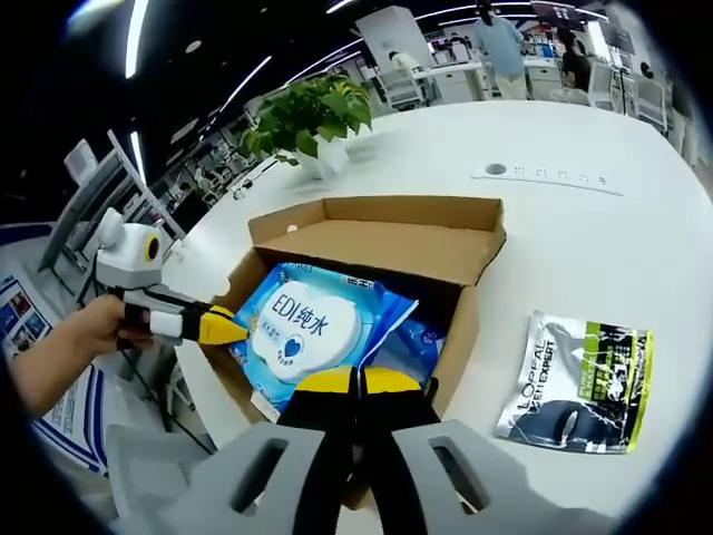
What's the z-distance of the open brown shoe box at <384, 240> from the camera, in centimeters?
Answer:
about 25.5 centimeters
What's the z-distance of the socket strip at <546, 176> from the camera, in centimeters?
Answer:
about 27.5 centimeters
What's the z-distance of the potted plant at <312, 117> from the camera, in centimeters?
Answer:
about 48.6 centimeters
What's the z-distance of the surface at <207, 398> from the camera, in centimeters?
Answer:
about 27.6 centimeters
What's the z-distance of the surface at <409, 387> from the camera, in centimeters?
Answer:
about 8.4 centimeters
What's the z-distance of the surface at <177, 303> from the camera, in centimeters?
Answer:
about 19.5 centimeters
